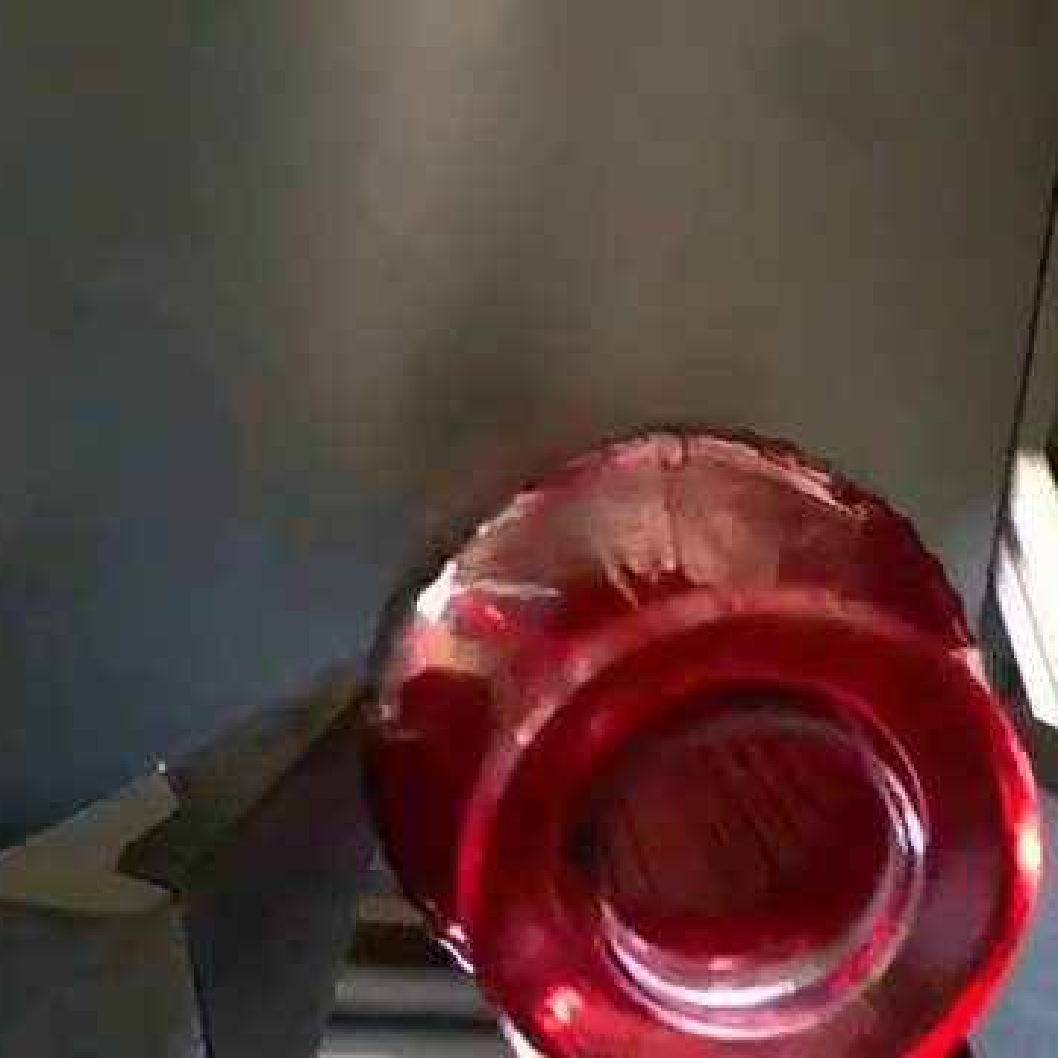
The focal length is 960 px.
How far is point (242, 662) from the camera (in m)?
0.18
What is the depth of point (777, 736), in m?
0.07
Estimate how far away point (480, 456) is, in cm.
18.2
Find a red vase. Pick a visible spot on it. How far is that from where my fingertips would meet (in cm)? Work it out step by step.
Where the fingertips would meet: pixel (638, 704), depth ≈ 11.0 cm
Red vase: pixel (706, 768), depth ≈ 7.4 cm
Forward = object depth - fingertip depth = 7.4 - 11.0 = -3.6 cm
Right of the fingertips ≈ 0.2 cm
Down from the fingertips ≈ -0.1 cm
Total distance = √(forward² + right² + down²) = √((-3.6)² + 0.2² + (-0.1)²) = 3.6 cm
